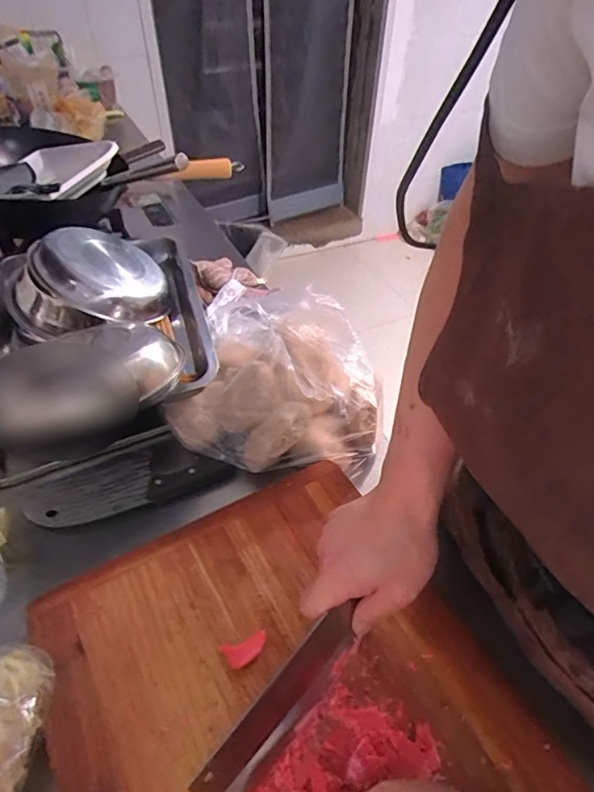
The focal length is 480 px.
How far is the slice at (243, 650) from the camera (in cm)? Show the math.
Endpoints: (222, 654), (267, 635)
Real span ≈ 4.3 cm
Span in pixels = √((267 - 222)² + (654 - 635)²) = 49 px
Depth = focal length · real span / span in pixels = 480 · 4.3 / 49 = 42.1 cm
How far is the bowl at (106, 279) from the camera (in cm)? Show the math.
Endpoints: (26, 256), (169, 310)
Real span ≈ 21.6 cm
Span in pixels = √((169 - 26)² + (310 - 256)²) = 153 px
Depth = focal length · real span / span in pixels = 480 · 21.6 / 153 = 67.8 cm
